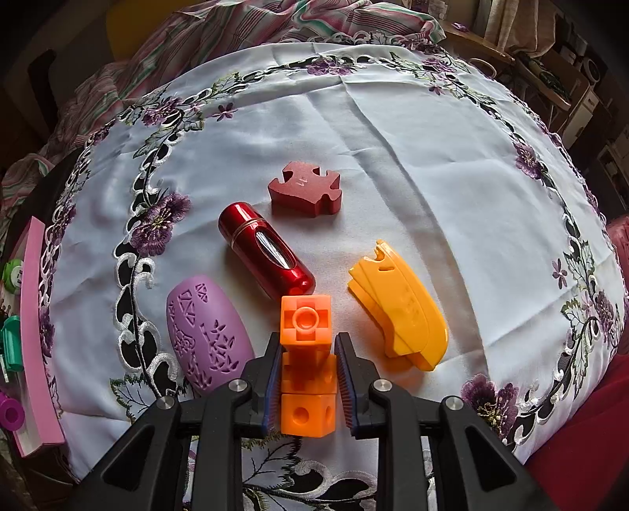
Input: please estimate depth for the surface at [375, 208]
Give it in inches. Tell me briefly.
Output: About 6.2 inches.
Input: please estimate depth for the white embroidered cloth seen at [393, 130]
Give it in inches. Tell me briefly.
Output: About 7.2 inches.
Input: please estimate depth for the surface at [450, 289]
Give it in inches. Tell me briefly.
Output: About 5.2 inches.
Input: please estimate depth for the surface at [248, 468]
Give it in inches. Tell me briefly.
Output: About 4.0 inches.
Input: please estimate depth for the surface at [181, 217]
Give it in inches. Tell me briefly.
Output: About 6.5 inches.
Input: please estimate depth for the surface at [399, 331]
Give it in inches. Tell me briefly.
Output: About 4.1 inches.
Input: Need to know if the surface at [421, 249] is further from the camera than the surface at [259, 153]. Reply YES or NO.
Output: NO
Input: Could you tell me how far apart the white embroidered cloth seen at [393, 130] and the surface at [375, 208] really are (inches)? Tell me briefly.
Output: About 3.8 inches apart.
